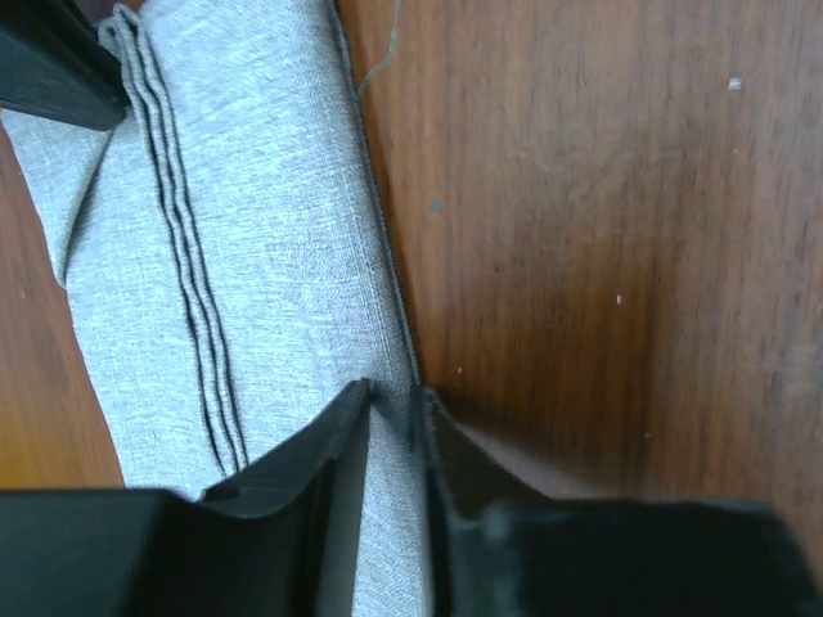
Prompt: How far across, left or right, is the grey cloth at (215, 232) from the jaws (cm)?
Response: 5.8 centimeters to the left

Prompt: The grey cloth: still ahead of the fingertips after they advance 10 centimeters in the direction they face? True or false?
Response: False

